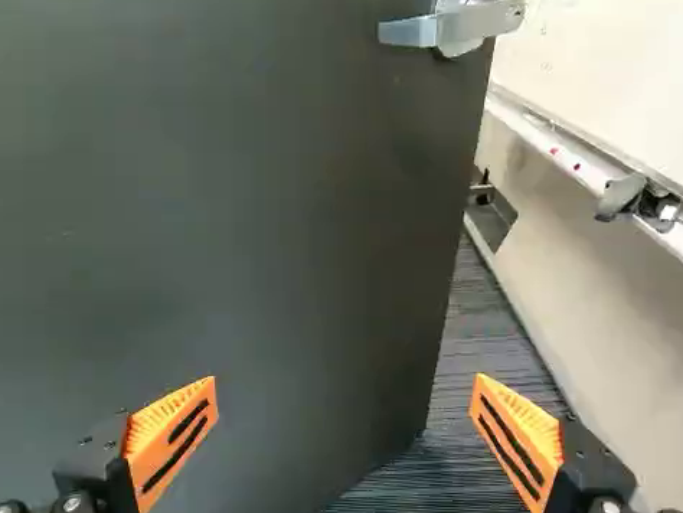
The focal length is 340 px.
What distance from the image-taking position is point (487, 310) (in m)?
1.423

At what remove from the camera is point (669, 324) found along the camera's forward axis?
2.564 ft

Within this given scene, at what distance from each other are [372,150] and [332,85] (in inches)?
3.51

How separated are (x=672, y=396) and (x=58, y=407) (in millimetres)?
1163

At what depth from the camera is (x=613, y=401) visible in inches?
35.97

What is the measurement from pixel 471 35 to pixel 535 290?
1204mm

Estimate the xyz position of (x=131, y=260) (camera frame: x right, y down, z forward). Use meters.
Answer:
(-0.208, 0.004, 0.339)

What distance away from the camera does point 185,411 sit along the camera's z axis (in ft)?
0.479

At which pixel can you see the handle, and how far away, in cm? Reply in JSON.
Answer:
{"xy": [461, 16], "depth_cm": 34.1}

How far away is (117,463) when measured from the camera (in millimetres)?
106

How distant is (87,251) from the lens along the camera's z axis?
0.315 meters

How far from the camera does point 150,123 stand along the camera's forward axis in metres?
0.303

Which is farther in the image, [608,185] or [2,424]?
[608,185]

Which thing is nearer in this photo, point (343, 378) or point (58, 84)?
point (58, 84)

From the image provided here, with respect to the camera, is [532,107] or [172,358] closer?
[172,358]

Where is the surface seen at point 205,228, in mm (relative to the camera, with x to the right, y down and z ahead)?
(-143, -28, 365)

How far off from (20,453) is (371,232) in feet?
1.650

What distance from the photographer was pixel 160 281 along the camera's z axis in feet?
1.190
